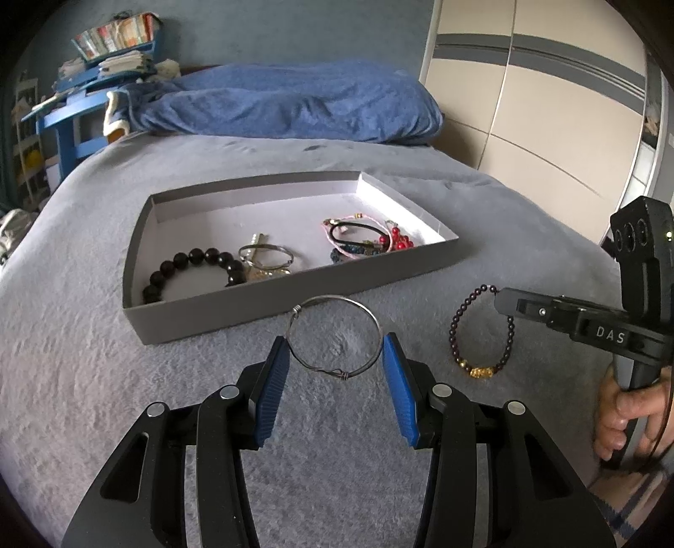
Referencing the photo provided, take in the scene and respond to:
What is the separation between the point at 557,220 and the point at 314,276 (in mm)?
760

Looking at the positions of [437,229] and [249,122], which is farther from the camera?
[249,122]

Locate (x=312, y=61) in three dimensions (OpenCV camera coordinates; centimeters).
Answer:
(-16.4, -143.9, 126.7)

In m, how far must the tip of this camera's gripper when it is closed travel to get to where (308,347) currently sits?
0.036

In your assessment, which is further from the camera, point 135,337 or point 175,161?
point 175,161

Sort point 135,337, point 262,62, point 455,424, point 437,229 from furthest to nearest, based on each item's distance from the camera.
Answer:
point 262,62
point 437,229
point 135,337
point 455,424

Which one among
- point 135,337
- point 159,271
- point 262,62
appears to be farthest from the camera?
point 262,62

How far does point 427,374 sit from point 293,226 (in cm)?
22.2

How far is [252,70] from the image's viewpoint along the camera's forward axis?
0.827 meters

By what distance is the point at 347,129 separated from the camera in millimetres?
871

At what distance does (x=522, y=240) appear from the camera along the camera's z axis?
14.75 inches

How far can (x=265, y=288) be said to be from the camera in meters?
0.155

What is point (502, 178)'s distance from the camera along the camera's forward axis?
3.910 feet

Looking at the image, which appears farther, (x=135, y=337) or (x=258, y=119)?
(x=258, y=119)

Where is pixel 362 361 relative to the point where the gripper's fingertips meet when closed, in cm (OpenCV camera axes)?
(1.6, 1.7, 2.8)

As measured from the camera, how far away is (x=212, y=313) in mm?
146

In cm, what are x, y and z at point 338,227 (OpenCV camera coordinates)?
(0.2, -5.6, 28.3)

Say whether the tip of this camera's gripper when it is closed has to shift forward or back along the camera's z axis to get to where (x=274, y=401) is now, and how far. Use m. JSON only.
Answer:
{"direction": "back", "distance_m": 0.043}

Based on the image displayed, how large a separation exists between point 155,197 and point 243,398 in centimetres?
26.8

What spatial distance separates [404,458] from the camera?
0.360ft

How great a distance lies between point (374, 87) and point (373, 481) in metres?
1.188

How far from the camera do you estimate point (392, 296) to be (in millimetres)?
211

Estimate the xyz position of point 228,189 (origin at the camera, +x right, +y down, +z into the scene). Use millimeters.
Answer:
(-128, -107, 277)

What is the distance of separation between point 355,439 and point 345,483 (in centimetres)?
2.6

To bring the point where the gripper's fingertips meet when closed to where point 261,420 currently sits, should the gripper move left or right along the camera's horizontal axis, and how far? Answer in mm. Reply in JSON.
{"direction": "left", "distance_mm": 24}

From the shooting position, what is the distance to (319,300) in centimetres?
19.0

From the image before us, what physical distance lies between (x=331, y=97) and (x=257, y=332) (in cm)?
105.6
